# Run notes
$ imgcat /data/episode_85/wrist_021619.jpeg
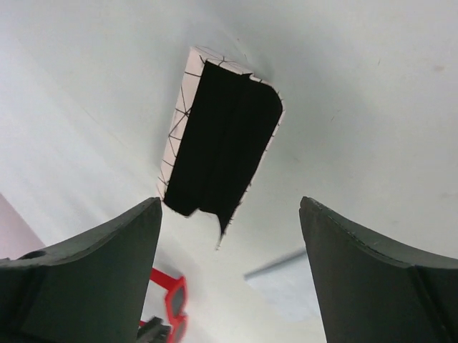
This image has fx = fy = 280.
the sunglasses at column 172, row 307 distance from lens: 38.1 cm
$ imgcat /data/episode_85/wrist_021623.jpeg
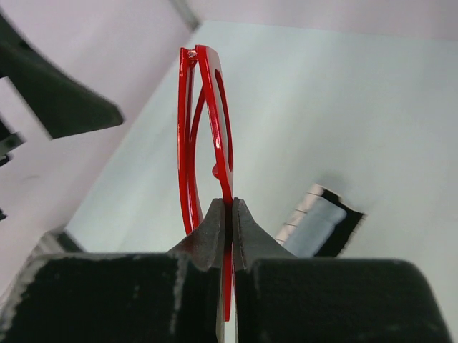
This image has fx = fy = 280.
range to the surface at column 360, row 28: 56.0 cm
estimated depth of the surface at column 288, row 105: 57.8 cm
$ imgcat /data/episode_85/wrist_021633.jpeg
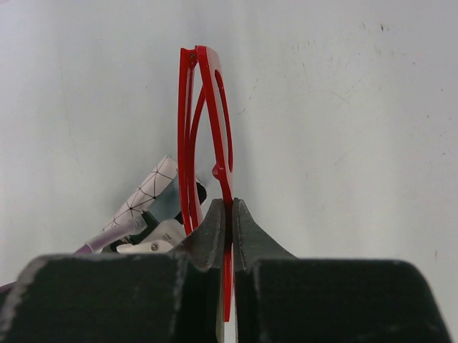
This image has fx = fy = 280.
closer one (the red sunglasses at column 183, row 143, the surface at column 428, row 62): the red sunglasses at column 183, row 143
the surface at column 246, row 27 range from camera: 40.2 cm
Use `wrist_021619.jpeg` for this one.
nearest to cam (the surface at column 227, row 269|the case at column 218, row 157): the case at column 218, row 157
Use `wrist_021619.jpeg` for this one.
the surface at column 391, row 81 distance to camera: 18.6 cm
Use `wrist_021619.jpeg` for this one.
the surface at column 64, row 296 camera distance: 6.5 cm
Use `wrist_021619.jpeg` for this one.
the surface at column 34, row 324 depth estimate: 5.9 cm
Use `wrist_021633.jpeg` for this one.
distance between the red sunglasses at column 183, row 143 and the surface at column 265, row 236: 6.7 cm
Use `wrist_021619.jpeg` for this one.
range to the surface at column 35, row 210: 57.7 cm
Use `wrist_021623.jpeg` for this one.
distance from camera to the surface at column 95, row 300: 3.1 cm
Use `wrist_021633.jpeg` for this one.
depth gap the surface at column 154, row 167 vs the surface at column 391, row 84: 7.8 cm
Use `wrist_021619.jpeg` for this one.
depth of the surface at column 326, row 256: 10.8 cm
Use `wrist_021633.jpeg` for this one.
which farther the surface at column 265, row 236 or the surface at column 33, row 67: the surface at column 33, row 67
